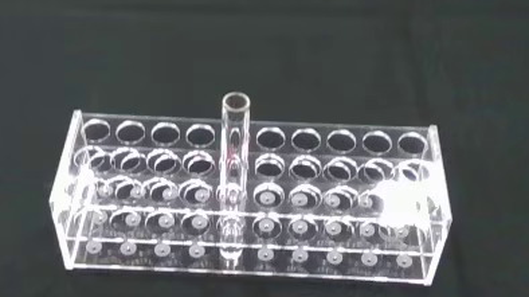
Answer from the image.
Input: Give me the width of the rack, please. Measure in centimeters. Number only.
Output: 10.6
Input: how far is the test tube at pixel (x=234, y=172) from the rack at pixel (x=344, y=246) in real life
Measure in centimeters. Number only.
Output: 9.5
